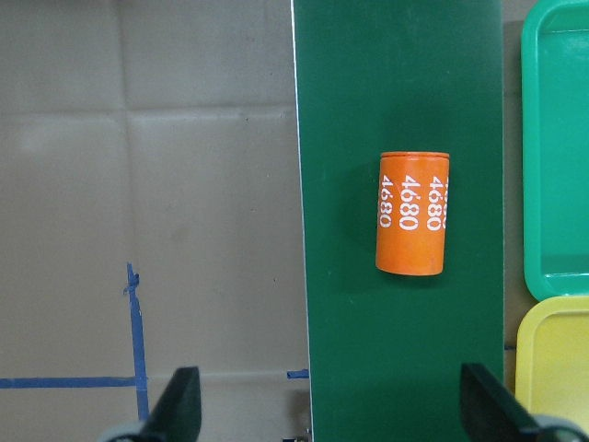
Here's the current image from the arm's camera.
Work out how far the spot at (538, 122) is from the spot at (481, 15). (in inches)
about 4.3 inches

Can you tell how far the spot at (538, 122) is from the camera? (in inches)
about 13.9 inches

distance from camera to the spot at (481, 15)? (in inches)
about 11.8 inches

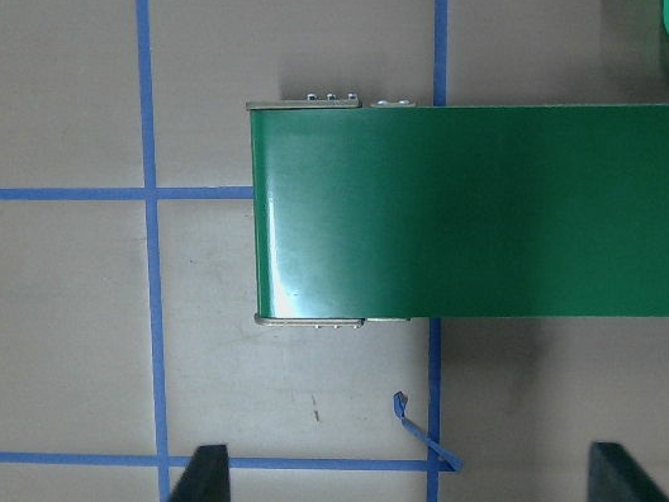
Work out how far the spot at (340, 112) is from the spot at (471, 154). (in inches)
about 3.8 inches

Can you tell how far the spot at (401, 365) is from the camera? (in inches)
about 19.9 inches

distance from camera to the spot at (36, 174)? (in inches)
about 20.1 inches

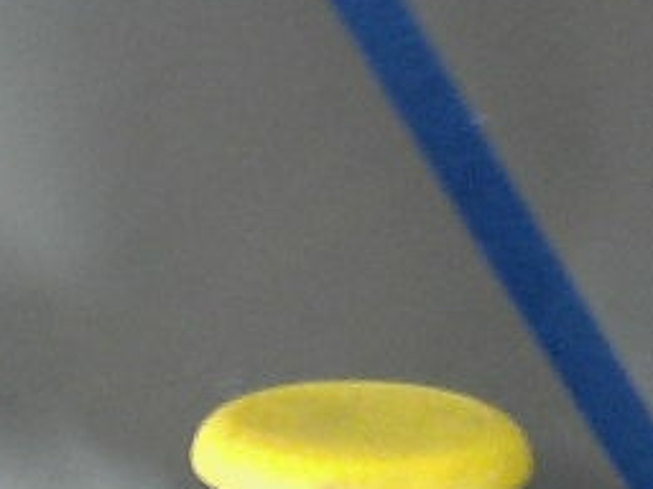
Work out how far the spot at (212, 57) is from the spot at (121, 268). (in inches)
about 1.6 inches

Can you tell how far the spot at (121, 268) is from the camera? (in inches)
about 8.5 inches

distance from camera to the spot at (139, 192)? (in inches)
about 8.4 inches

